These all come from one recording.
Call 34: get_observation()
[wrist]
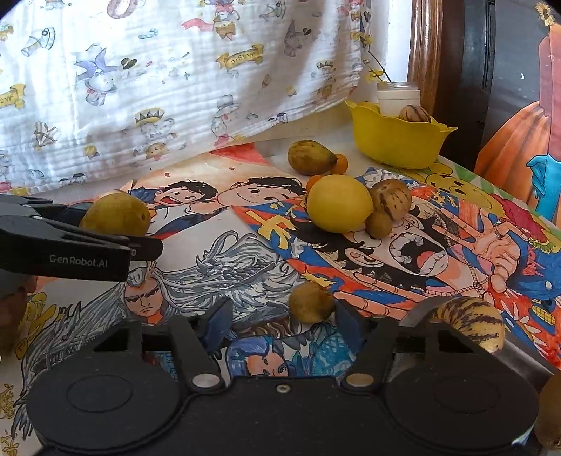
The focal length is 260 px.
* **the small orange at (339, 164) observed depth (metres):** 0.362
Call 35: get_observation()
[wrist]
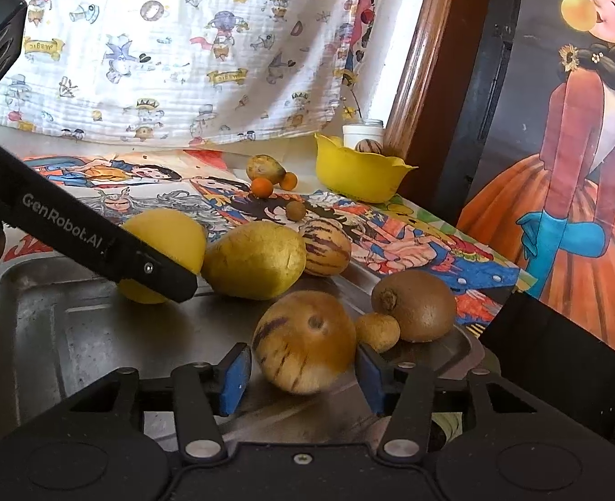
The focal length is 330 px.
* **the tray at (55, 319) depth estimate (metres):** 0.148
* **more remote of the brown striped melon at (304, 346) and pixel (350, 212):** pixel (350, 212)
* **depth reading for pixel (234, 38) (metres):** 0.462
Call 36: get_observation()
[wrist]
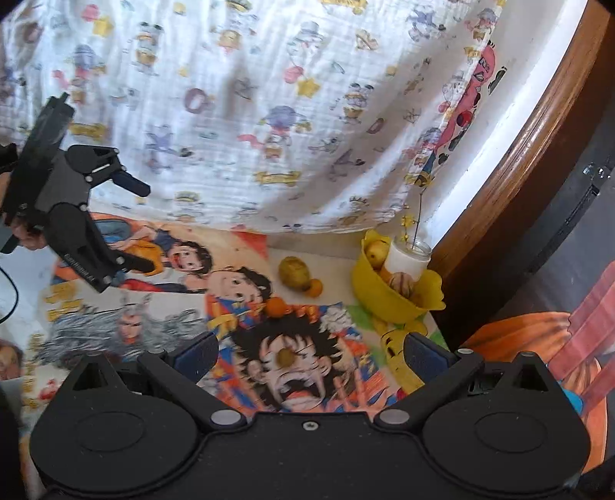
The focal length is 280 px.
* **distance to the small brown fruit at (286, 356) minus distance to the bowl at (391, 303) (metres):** -0.105
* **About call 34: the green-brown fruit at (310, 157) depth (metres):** 0.345
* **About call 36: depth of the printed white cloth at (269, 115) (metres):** 0.349
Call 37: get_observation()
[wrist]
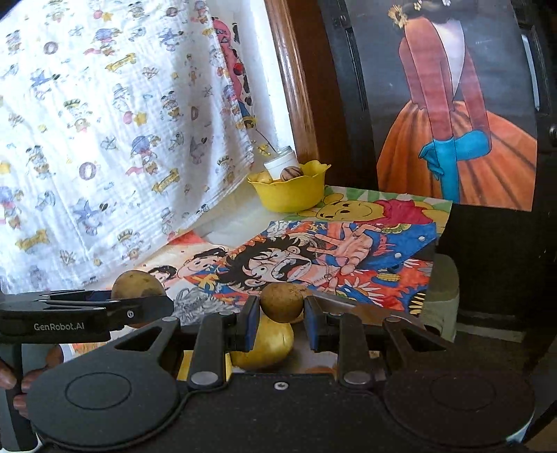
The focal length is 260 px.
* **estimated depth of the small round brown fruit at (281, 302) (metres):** 0.135
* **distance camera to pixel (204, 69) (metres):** 0.531
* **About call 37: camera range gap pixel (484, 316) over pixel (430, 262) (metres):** 0.469
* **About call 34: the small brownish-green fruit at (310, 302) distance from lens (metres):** 0.151
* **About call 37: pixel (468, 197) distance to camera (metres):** 0.697
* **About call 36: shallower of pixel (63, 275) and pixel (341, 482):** pixel (341, 482)
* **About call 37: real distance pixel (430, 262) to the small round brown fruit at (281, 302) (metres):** 0.298
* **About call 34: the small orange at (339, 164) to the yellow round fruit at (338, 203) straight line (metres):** 0.158
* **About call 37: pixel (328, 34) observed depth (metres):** 0.701
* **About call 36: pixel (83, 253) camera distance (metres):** 0.189
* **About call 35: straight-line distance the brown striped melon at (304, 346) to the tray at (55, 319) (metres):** 0.142
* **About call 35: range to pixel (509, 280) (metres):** 0.363
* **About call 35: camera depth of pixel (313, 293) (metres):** 0.146
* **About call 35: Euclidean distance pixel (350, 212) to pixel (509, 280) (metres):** 0.259
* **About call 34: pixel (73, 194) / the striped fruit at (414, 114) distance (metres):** 0.501
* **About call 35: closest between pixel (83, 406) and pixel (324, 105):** pixel (83, 406)
